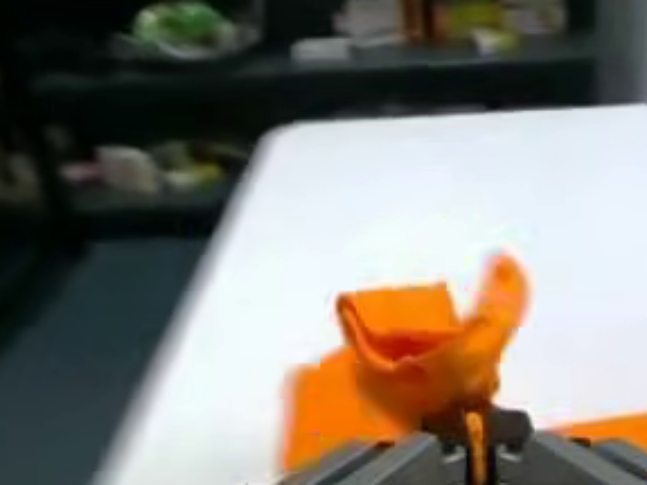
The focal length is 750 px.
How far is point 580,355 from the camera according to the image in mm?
363

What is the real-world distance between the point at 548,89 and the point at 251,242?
1549mm

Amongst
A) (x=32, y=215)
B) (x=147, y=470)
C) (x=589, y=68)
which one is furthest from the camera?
(x=32, y=215)

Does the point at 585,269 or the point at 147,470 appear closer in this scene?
the point at 147,470

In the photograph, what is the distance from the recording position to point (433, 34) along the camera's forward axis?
1.791 m

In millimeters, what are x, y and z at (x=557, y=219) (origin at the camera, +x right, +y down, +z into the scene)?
(153, -15, 468)

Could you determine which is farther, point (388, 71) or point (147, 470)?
point (388, 71)

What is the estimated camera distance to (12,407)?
165.0 cm

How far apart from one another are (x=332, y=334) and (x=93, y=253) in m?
1.813

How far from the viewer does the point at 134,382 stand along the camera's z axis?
1.649 meters

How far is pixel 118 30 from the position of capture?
1956mm

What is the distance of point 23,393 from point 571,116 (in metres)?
1.440

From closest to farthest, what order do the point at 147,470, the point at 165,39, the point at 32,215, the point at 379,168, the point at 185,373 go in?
the point at 147,470 → the point at 185,373 → the point at 379,168 → the point at 165,39 → the point at 32,215

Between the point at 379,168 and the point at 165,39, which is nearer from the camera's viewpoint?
the point at 379,168

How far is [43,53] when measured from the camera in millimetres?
1943

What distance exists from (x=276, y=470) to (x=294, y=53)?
152.8cm

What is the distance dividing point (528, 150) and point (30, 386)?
1432mm

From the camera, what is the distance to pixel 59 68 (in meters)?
1.929

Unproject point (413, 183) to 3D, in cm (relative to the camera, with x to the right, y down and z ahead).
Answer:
(6.7, -4.3, 53.9)

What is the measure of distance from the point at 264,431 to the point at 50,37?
5.918 ft

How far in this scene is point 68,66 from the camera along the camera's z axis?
1.931 metres

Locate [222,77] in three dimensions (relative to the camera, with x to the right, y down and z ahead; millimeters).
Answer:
(-226, -378, 1762)

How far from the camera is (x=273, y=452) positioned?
0.348m
